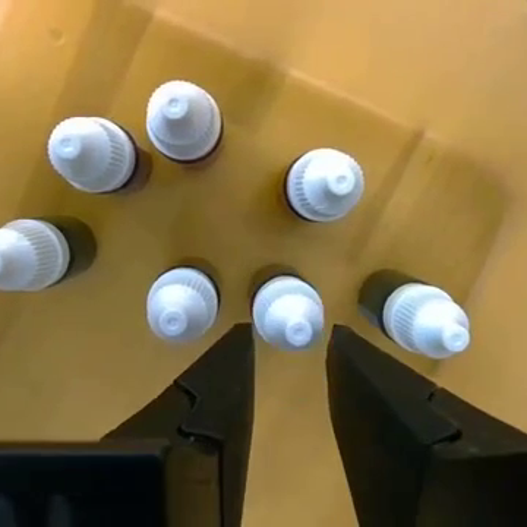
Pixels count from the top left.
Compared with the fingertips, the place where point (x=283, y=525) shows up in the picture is lower.
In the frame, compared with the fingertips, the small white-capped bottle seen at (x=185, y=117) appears higher.
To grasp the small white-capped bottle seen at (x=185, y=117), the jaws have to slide left.
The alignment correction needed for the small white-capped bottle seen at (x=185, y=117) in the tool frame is 2.5 cm left and 5.1 cm up.
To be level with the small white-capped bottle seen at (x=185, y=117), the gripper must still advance 0.8 cm.
